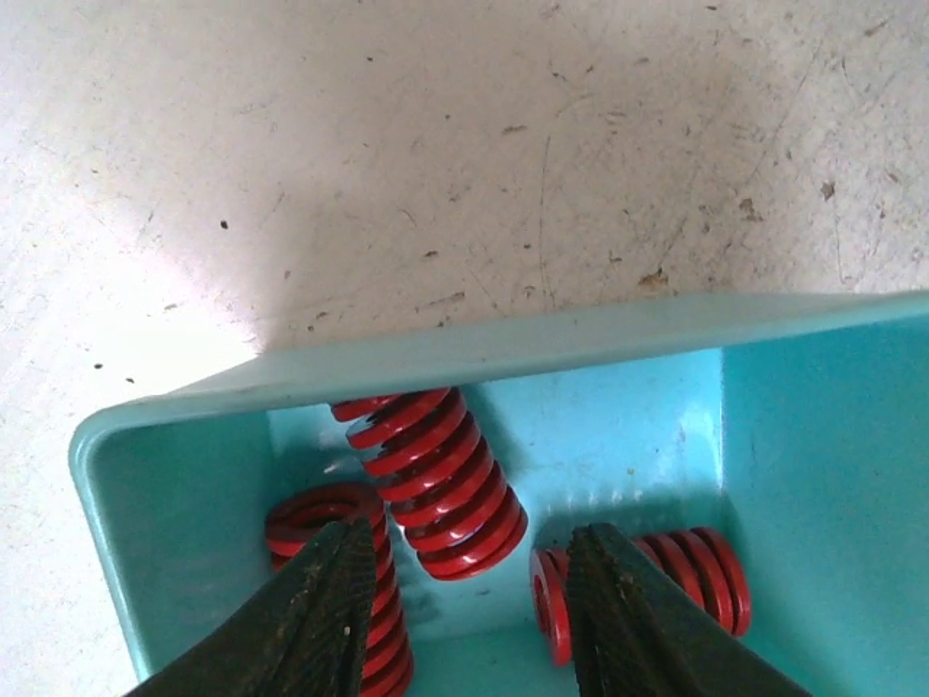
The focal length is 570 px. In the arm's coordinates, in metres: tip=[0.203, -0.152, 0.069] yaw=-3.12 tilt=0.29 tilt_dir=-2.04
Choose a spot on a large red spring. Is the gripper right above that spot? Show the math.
Large red spring: at (459, 514)
Going straight down, the gripper lands at: (458, 477)
Gap right in the picture ≈ 0.000 m
Gap up in the picture ≈ -0.010 m
Picture right, in the arm's axes = (cos(yaw), sin(yaw)) = (cos(-3.12), sin(-3.12)) = (-1.000, -0.022)
Picture up, in the arm's axes = (-sin(yaw), cos(yaw)) = (0.022, -1.000)
Move = gap right × picture right + gap up × picture up = 0.000 × (-1.000, -0.022) + (-0.010) × (0.022, -1.000) = (0.000, 0.010) m
Target = tip + move = (0.203, -0.152) + (0.000, 0.010) = (0.203, -0.142) m
Length of the move = √(0.000² + 0.010²) = 0.010 m
Lined up (within 0.02 m)? 0.010 < 0.02, so yes
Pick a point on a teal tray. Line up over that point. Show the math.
Teal tray: at (765, 420)
Going straight down, the gripper lands at: (458, 477)
Gap right in the picture ≈ 0.081 m
Gap up in the picture ≈ 0.005 m
Picture right, in the arm's axes = (cos(yaw), sin(yaw)) = (cos(-3.12), sin(-3.12)) = (-1.000, -0.022)
Picture up, in the arm's axes = (-sin(yaw), cos(yaw)) = (0.022, -1.000)
Move = gap right × picture right + gap up × picture up = 0.081 × (-1.000, -0.022) + 0.005 × (0.022, -1.000) = (-0.081, -0.007) m
Target = tip + move = (0.203, -0.152) + (-0.081, -0.007) = (0.122, -0.159) m
Length of the move = √((-0.081)² + (-0.007)²) = 0.081 m
Lined up to begin with (within 0.02 m)? 0.081 ≥ 0.02, so no
